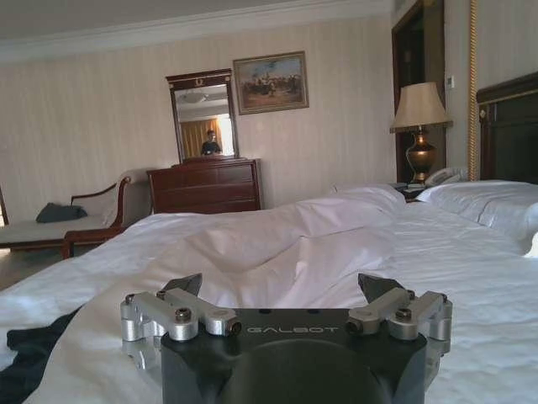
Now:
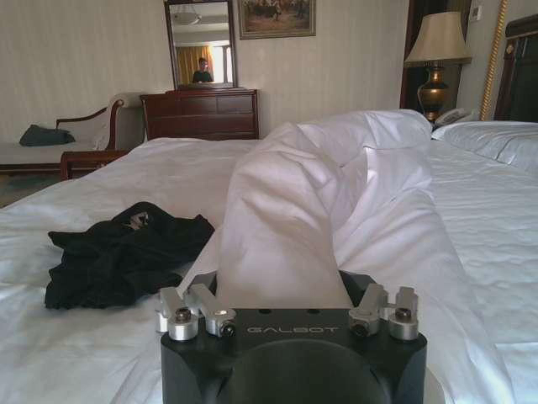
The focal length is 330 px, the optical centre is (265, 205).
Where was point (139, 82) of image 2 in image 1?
[147, 159]
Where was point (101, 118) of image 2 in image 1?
[111, 193]
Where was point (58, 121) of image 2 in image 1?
[73, 198]
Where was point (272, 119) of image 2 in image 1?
[274, 185]
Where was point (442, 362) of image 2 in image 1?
out of view
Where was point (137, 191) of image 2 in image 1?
[113, 277]
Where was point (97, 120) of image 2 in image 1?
[108, 195]
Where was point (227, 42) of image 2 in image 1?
[230, 117]
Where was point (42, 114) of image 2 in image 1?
[59, 192]
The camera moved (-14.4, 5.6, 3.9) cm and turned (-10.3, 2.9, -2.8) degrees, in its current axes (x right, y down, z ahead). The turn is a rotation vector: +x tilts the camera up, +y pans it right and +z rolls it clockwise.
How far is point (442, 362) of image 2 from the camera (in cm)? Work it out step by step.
Same point in image 1: out of view, so can't triangulate
Depth by eye ≈ 32.7 cm
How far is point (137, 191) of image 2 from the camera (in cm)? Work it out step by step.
Same point in image 1: (113, 277)
Lens distortion: small
With the camera's turn undone = (113, 277) rotated by (10.3, -2.9, 2.8) degrees = (94, 210)
Shift in x = 94 − 137 = -43 px
Pixels from centre = 94 − 265 = -171 px
Depth = (focal length × move right − pixels from centre × move ahead) ÷ shift = (330 × (-14.4) − (-171) × 3.9) ÷ (-43) = (-4752 − (-666.9)) ÷ (-43) = -4085.1 ÷ (-43) = 95.0 cm
